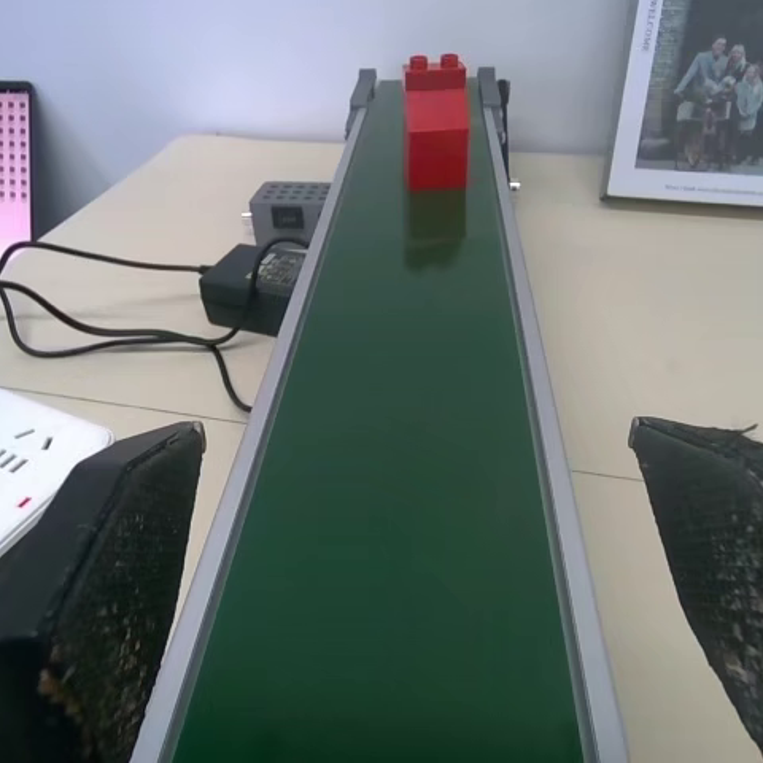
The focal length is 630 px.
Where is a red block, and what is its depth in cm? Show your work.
Location: (437, 118)
Edges: (406, 122), (469, 122)
Apparent size = 469 − 406 = 63 px
Real size ≈ 3.3 cm
Distance = focal length × real size / apparent size = 630 × 3.3 / 63 = 33.0 cm
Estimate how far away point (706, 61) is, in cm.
46.6
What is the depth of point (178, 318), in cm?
38.5
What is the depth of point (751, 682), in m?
0.071
